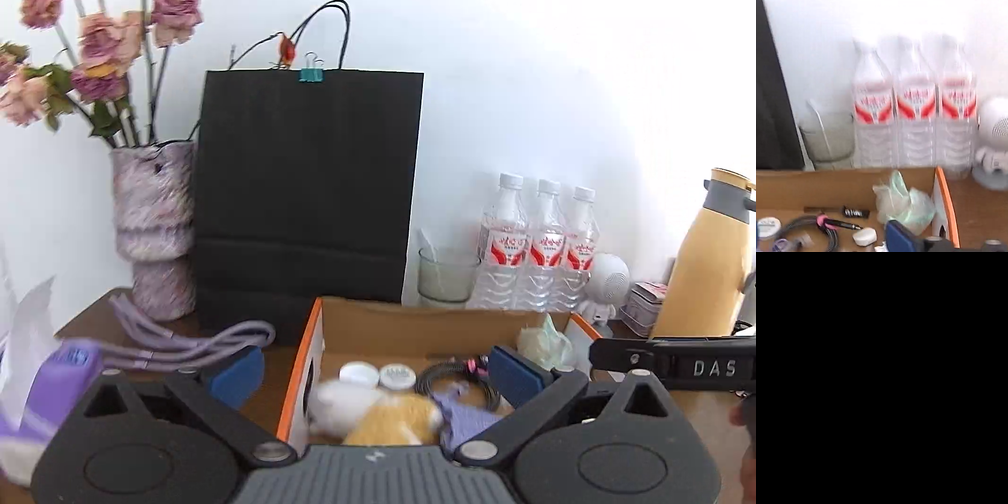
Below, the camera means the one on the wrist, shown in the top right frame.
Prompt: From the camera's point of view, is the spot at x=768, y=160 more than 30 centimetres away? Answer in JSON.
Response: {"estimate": true}

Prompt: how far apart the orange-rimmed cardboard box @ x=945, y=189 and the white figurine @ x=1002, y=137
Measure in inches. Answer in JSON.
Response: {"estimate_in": 5.8}

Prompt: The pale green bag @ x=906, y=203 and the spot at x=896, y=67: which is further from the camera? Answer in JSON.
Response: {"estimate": "spot at x=896, y=67"}

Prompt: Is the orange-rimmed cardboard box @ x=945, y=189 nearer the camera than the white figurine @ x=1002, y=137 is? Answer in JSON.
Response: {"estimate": true}

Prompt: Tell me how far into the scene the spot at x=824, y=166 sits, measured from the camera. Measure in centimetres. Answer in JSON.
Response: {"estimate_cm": 41.1}

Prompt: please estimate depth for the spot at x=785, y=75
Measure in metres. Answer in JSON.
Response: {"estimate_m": 0.431}

